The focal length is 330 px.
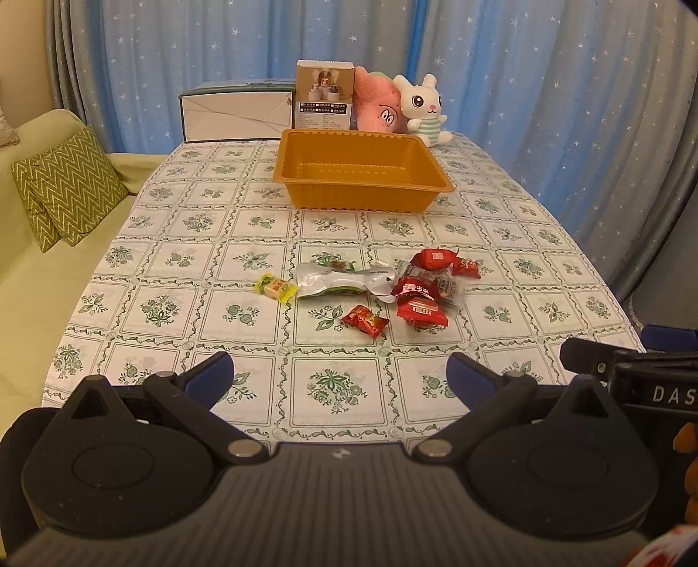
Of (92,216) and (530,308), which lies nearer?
(530,308)

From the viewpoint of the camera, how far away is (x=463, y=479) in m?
0.050

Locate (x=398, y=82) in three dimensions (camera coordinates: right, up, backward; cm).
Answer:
(13.9, 46.7, -67.8)

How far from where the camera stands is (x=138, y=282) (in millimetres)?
362

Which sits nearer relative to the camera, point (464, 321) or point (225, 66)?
point (464, 321)

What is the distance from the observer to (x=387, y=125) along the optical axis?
2.341ft

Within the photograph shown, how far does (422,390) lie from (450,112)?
88.7cm

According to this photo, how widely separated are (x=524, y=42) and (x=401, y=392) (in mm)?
1062

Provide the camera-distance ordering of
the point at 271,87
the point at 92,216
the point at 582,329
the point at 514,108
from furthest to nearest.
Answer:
the point at 92,216, the point at 514,108, the point at 271,87, the point at 582,329

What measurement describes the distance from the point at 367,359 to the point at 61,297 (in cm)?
95.9

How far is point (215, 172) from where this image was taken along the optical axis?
1.891 ft

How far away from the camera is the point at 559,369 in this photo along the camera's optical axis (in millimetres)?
311

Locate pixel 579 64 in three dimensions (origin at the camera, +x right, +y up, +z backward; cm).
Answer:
(74.8, 66.2, -64.4)

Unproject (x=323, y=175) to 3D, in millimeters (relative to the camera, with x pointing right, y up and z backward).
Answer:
(-32, 185, -585)

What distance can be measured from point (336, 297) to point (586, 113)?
110.3 cm

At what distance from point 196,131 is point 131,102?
735mm

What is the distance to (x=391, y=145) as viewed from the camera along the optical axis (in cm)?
60.6

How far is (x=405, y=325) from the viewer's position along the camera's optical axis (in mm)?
353

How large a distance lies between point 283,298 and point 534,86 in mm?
1029

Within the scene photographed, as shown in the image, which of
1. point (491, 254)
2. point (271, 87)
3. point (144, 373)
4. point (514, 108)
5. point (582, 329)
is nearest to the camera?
point (144, 373)

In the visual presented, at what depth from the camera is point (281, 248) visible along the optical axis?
17.07 inches

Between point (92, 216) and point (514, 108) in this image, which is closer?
point (514, 108)

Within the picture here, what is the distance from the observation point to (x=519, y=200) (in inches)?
23.84
